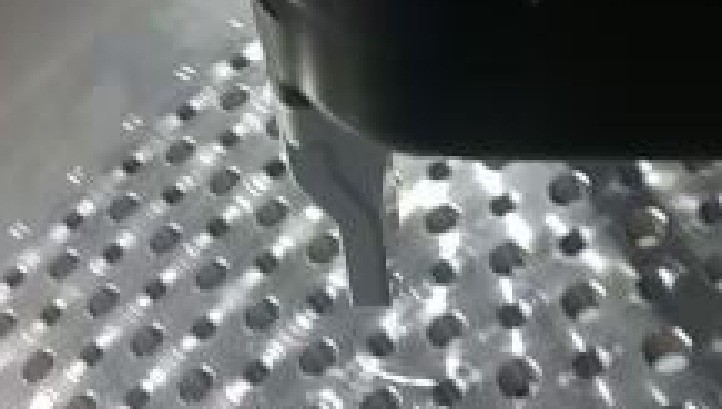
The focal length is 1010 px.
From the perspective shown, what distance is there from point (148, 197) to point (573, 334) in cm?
12.3

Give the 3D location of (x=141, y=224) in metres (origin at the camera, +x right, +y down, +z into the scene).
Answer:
(-0.054, 0.005, 0.259)

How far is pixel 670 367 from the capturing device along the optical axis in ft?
0.58

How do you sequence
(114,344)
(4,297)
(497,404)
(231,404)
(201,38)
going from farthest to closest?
(201,38) > (4,297) > (114,344) > (231,404) > (497,404)

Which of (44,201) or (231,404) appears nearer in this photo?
(231,404)

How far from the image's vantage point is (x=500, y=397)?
0.19 metres

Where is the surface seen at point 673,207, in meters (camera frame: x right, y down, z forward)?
(0.062, 0.000, 0.195)

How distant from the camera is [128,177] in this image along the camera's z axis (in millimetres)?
272

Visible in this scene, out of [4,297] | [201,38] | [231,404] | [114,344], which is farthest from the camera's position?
[201,38]

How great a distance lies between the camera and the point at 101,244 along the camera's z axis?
0.855ft

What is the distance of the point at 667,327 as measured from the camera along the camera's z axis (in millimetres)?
180

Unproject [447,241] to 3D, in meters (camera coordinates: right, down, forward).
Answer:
(0.018, 0.008, 0.215)

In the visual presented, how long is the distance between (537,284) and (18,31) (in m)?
1.70

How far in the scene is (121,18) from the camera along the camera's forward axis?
0.32 metres

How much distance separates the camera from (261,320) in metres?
0.22

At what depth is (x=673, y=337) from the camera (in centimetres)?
17.9

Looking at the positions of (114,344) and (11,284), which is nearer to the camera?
(114,344)

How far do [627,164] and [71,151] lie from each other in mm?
156

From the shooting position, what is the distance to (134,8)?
0.32 m

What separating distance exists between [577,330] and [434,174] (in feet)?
0.19

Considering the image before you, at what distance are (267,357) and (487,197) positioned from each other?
58 mm

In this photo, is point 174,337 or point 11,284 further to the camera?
point 11,284
